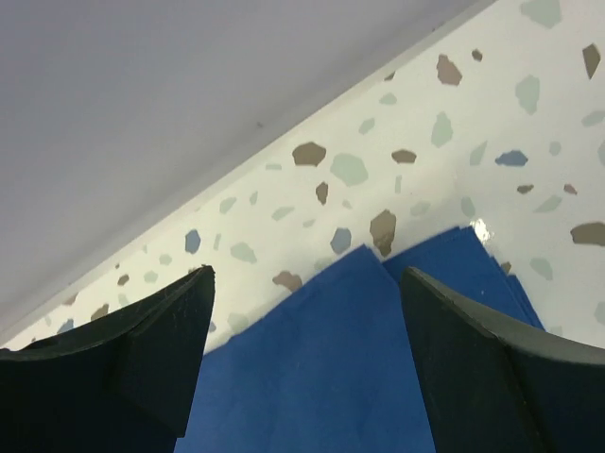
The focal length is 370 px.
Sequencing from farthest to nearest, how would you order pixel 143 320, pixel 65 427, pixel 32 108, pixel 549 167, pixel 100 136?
pixel 549 167 → pixel 100 136 → pixel 32 108 → pixel 143 320 → pixel 65 427

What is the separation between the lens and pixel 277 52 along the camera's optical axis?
0.579 feet

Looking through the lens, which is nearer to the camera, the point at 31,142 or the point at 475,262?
the point at 31,142

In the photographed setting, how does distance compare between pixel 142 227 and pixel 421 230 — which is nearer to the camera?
pixel 421 230

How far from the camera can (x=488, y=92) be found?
0.212 meters

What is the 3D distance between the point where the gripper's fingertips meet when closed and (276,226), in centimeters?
9.1

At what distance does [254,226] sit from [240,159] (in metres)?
0.046

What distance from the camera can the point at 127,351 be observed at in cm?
7.9

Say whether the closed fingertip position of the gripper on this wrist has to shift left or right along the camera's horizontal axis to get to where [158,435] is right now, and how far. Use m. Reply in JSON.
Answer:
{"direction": "left", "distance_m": 0.038}

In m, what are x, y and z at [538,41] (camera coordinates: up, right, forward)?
(0.109, 0.129, 0.208)

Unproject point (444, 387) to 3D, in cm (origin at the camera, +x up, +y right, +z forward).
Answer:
(-4.2, 3.7, 10.1)

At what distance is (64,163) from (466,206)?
0.672 feet

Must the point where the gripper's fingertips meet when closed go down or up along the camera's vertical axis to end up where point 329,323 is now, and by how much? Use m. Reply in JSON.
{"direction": "down", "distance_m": 0.036}

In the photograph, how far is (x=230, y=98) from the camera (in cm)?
18.8

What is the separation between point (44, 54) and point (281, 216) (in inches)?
5.61

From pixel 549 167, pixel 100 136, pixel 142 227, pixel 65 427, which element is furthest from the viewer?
pixel 142 227

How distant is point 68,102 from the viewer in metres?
0.141

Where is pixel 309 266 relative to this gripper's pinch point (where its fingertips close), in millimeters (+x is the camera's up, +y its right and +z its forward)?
(-3, 1, 79)

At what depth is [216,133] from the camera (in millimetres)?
208

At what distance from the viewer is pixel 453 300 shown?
10.4 centimetres

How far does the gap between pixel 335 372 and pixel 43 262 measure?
195 millimetres

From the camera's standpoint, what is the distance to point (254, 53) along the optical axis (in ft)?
0.555

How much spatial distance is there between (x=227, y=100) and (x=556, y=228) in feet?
0.609

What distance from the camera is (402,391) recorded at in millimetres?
206

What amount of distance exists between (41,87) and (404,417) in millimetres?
226

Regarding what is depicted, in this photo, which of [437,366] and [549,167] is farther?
[549,167]

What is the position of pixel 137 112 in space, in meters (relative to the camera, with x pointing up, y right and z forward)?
(0.053, -0.077, 0.164)
